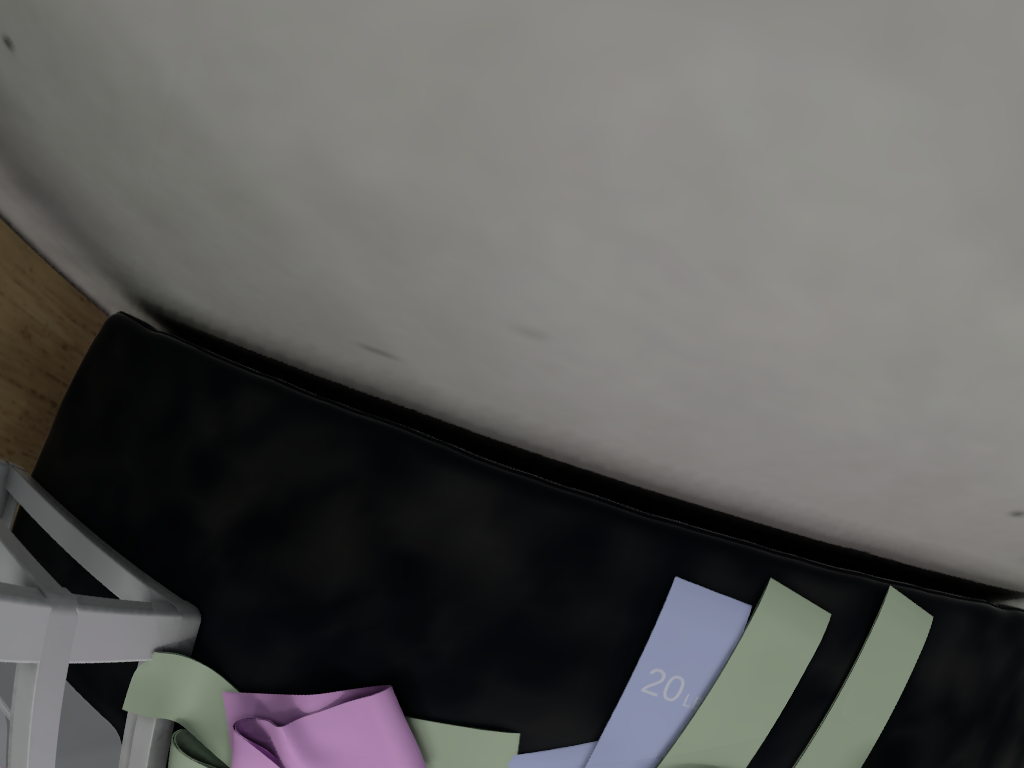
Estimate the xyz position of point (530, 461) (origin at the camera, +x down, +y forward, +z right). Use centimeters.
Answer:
(5.2, 32.6, 1.2)

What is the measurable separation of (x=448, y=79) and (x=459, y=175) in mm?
27

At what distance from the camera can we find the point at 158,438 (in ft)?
0.94

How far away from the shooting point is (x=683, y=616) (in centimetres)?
22.9

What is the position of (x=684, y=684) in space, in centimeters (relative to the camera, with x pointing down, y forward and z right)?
(15.9, 21.4, 9.1)

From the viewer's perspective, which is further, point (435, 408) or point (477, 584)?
point (435, 408)

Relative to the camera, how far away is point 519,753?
205mm

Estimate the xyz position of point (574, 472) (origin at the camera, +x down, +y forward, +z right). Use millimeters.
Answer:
(58, 312, 41)

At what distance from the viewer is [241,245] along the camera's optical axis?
0.601 ft

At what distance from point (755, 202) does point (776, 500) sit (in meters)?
0.20

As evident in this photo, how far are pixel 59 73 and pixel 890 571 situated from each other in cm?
56.5

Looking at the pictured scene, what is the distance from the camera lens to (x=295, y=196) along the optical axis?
13.8cm

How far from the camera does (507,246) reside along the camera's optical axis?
12.8 centimetres

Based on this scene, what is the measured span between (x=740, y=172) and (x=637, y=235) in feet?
0.10

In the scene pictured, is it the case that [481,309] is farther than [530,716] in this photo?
No

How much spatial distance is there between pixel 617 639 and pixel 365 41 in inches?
10.53

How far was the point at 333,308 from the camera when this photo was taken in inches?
8.26

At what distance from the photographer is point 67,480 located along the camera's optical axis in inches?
10.82

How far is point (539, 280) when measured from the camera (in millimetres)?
137

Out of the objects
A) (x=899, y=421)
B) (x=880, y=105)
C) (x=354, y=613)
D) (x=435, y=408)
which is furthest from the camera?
(x=435, y=408)

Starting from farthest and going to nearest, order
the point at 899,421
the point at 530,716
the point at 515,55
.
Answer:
the point at 530,716
the point at 899,421
the point at 515,55

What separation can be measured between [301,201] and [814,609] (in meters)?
0.32

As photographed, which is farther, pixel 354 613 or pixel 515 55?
pixel 354 613
